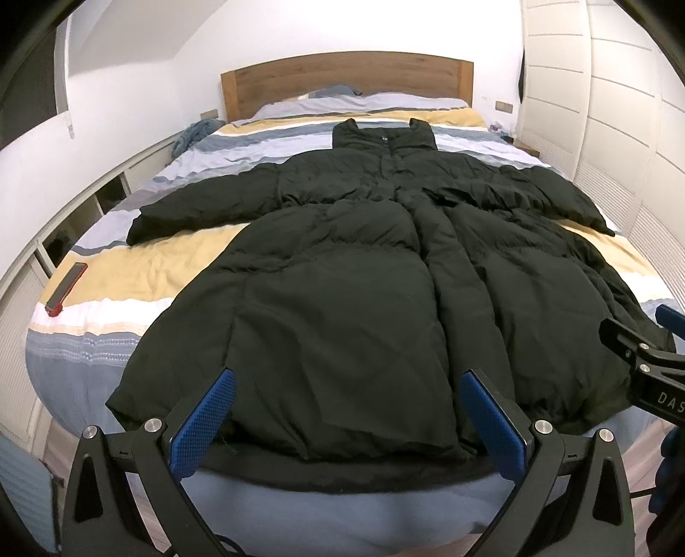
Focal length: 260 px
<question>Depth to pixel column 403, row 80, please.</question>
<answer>4.4 feet from the camera.</answer>
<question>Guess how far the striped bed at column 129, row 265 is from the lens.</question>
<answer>Somewhere near 1.2 feet.</answer>
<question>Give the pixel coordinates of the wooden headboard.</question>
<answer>column 347, row 82</answer>
